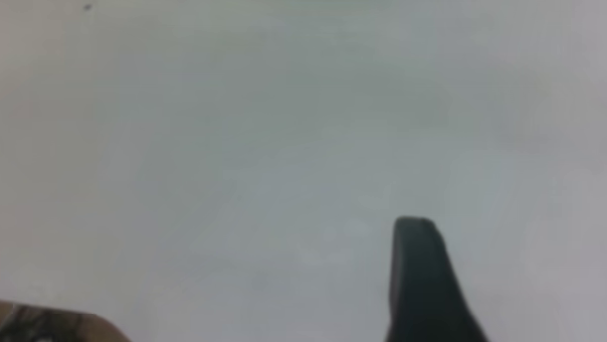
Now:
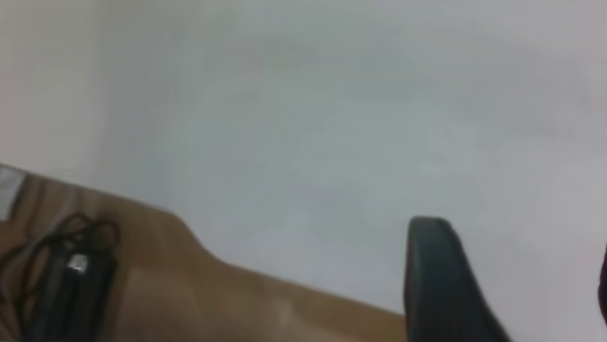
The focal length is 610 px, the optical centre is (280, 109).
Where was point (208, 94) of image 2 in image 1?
[129, 179]
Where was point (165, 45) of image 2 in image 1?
[79, 134]
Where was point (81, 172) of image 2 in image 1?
[3, 283]
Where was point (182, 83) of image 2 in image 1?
[101, 172]
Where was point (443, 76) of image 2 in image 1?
[365, 130]
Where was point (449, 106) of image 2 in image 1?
[375, 159]
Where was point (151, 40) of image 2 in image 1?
[64, 131]
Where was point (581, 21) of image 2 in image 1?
[491, 57]
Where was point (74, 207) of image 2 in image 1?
hidden
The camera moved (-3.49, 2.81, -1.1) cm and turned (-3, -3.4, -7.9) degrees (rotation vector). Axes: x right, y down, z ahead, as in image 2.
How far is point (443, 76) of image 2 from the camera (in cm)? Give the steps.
Same point in image 1: (365, 130)
Lens distortion: small
Without the rotation = (365, 130) rotated by (3, 3.4, 7.9) degrees = (401, 112)
Shift in x = 401 - 443 = -42 px
Pixels from centre = 401 - 280 = 121 px
Depth = (focal length · move right - pixels from centre · move ahead) / shift = (610 · (-3.49) - 121 · (-1.1)) / (-42) = (-2128.9 - (-133.1)) / (-42) = -1995.8 / (-42) = 47.5 cm
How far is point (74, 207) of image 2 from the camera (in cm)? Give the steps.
Same point in image 1: hidden, so can't triangulate
Depth ≈ 137.7 cm
